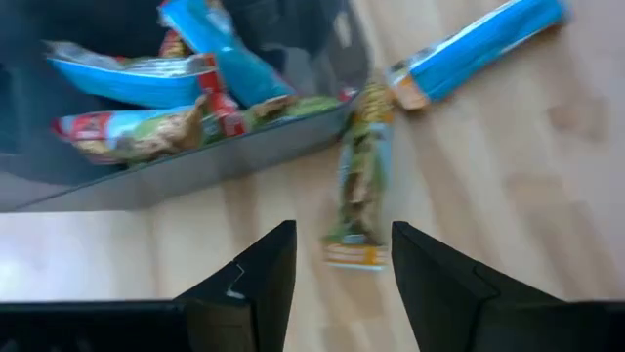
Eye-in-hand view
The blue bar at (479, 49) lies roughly 16 cm from the fingertips.
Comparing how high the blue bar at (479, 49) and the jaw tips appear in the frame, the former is higher.
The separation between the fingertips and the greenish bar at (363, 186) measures 8 cm.
